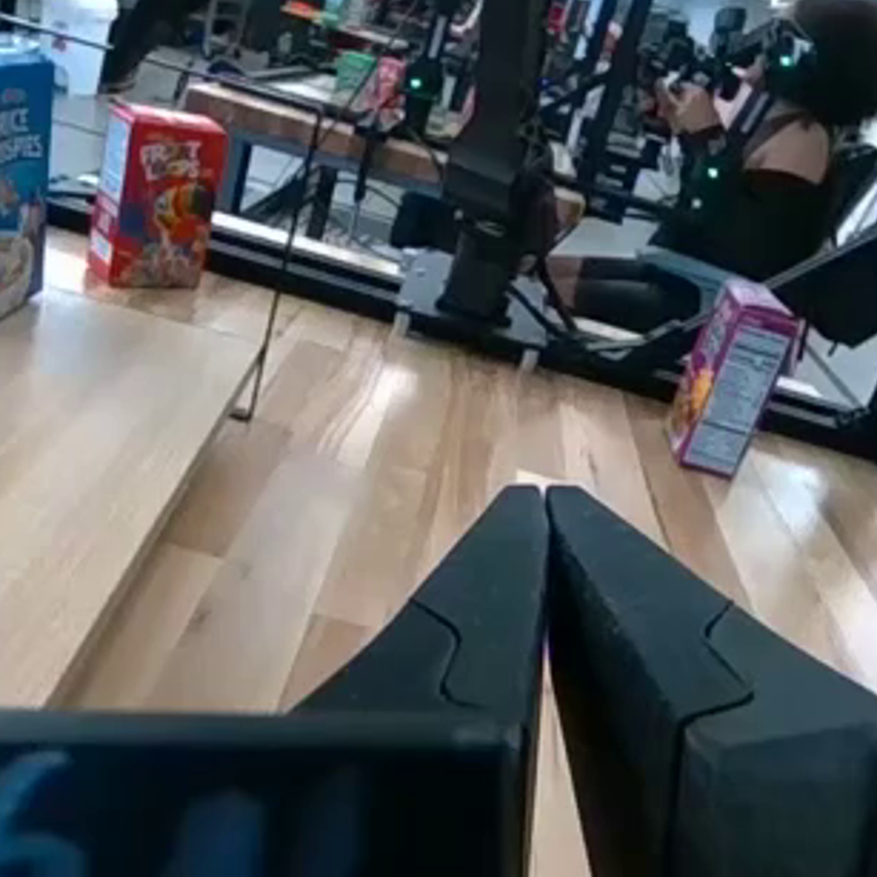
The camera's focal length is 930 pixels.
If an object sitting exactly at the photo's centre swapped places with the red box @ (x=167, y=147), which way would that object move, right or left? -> Left.
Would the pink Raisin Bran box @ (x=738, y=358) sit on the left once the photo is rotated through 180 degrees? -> Yes.
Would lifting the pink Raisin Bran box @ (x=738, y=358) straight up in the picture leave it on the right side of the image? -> Yes.
